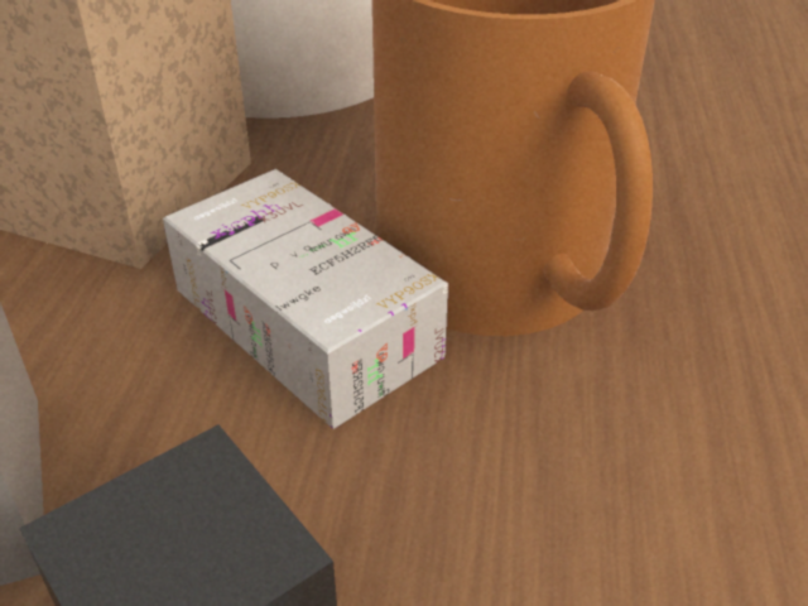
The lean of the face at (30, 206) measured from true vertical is 0°.
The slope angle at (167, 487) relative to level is 0°.
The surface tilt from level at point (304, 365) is 90°.
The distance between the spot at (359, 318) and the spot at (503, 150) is 66 mm.
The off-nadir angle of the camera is 50°.
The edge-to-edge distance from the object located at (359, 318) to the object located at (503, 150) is 8 mm.
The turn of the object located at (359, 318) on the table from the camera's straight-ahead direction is 42°.
